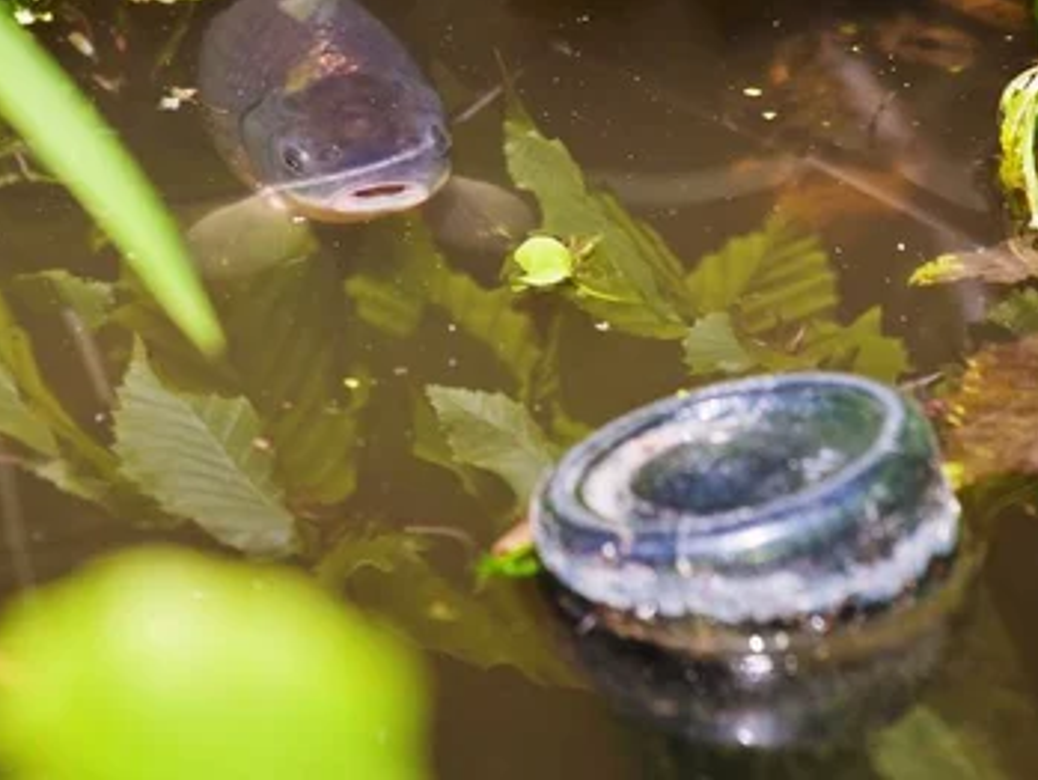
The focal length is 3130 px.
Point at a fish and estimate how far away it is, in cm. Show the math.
Position in the image: (322, 123)
Edges: (227, 7), (459, 242)
Span in pixels = sqrt((459 - 227)^2 + (242 - 7)^2) = 330 px
Real span: about 8.3 cm
Distance = focal length * real span / span in pixels = 3130 * 8.3 / 330 = 78.7 cm
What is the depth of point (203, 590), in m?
0.64
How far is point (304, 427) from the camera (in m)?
0.68
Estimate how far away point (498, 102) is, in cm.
81.7
